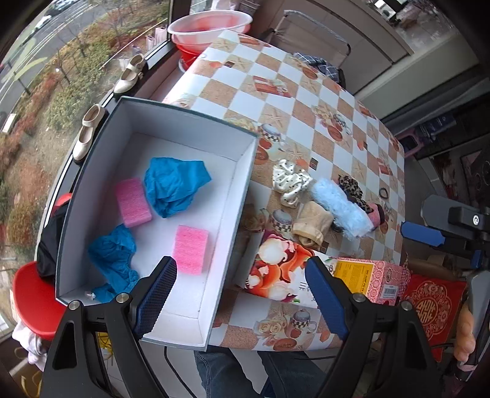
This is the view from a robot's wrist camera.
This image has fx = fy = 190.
Picture-wise, does getting the pink foam sponge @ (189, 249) to the white box @ (141, 130) require moving it down or up?
=> Up.
How do I get the small blue cloth @ (172, 181) to the location of the pink foam sponge @ (189, 249)? Answer in camera directions: left/right, up/down, forward/back. (Unit: centimetres)
=> Right 2 cm, then down 9 cm, then forward 2 cm.
